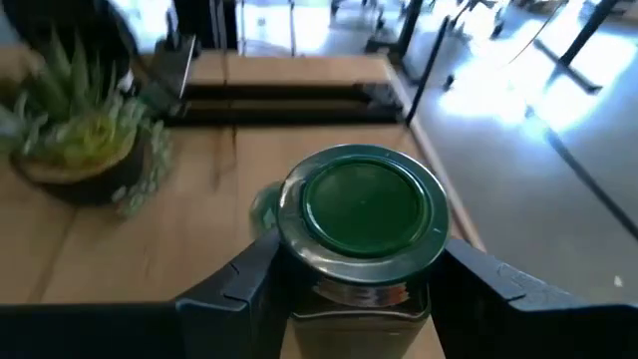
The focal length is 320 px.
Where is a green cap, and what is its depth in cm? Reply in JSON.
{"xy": [366, 205], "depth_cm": 8.2}
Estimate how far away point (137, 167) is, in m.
0.312
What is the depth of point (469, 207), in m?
1.423
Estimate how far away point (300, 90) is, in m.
0.452
